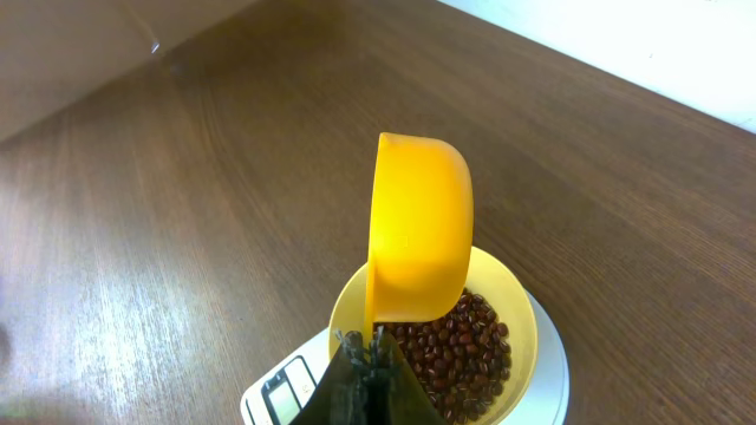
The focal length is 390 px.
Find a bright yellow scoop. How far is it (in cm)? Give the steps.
Pixel: (421, 214)
Edges: (369, 233), (471, 240)
Apparent size = √((471 − 369)² + (240 − 233)²) = 102 px
True size ≈ 2.7 cm
Distance from the camera = focal length × true size / apparent size = 390 × 2.7 / 102 = 10.3 cm
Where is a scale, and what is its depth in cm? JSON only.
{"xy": [277, 396], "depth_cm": 28.4}
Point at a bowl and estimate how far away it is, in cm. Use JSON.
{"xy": [491, 282], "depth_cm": 24.3}
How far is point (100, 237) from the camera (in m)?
0.473
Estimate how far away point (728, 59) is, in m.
0.319
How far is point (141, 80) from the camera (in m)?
0.713
